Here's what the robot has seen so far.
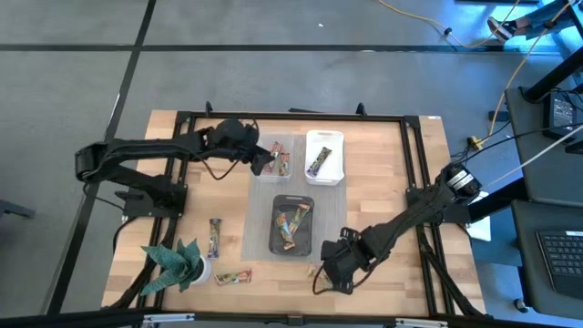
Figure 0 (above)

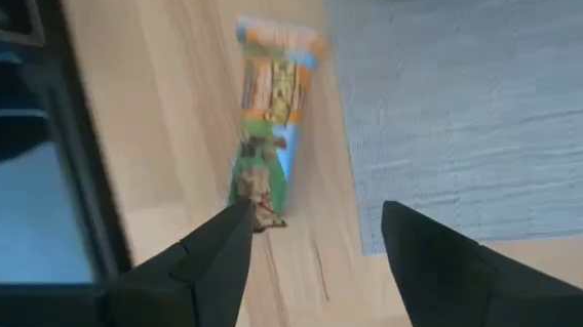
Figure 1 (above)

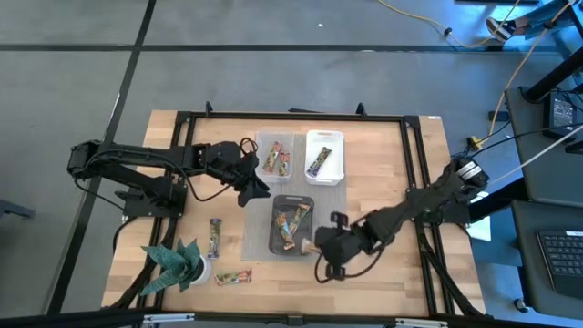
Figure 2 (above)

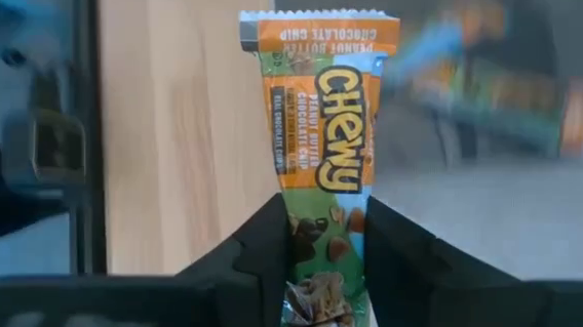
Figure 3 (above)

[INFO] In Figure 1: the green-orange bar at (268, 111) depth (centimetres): 17.1
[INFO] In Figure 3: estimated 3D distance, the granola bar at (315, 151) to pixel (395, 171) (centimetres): 16.6
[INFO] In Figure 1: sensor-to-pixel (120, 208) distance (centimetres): 20.6
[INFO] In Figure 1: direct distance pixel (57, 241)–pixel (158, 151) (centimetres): 9.8
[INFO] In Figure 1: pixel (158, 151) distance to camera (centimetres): 19.6
